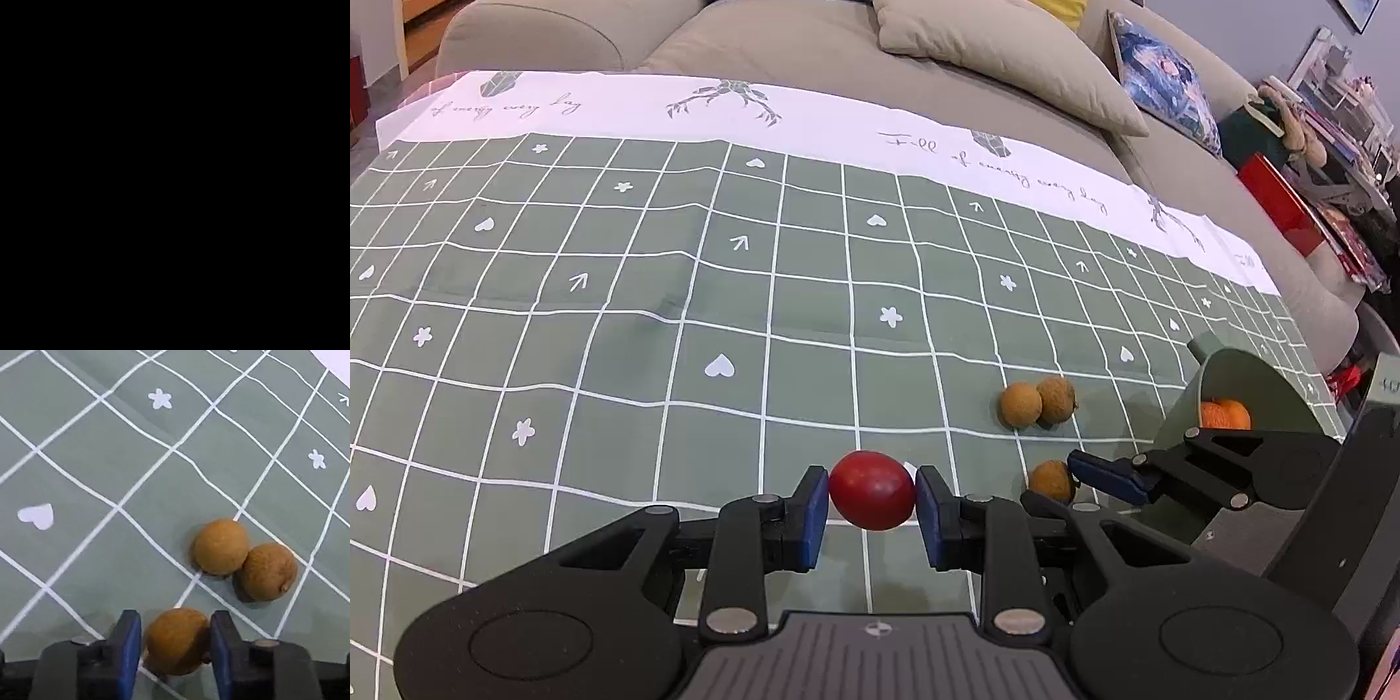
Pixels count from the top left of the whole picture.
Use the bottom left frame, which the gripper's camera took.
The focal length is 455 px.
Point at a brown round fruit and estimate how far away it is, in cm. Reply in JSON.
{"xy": [178, 641], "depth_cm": 14.0}
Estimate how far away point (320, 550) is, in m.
0.241
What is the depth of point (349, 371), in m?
0.372
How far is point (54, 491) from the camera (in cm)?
19.1
